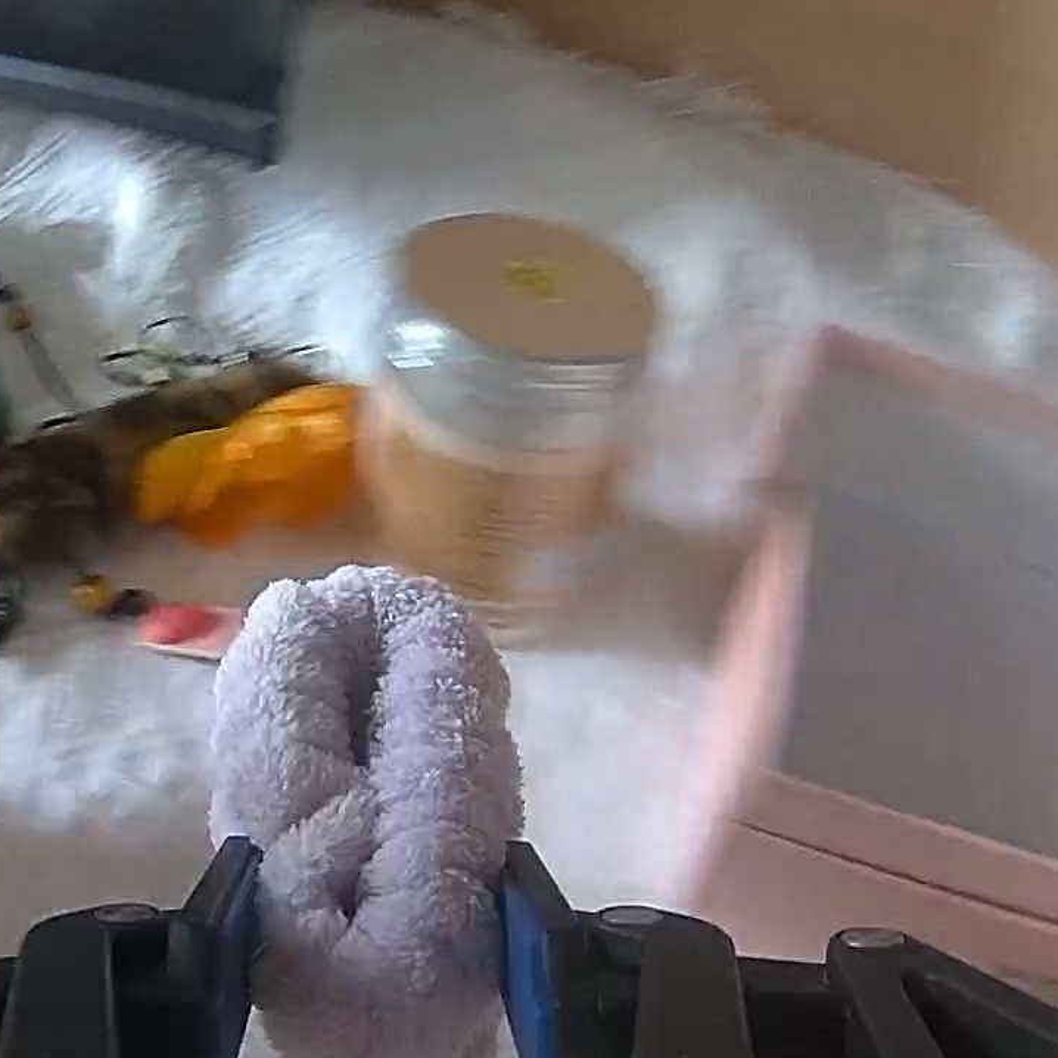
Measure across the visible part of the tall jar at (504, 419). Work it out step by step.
True span ≈ 6.6 cm
Edge pixels: (374, 389), (623, 448)
Span in pixels = √((623 - 374)² + (448 - 389)²) = 256 px
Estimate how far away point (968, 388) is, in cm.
32.3
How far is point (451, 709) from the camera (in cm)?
13.2
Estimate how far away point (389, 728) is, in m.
0.132
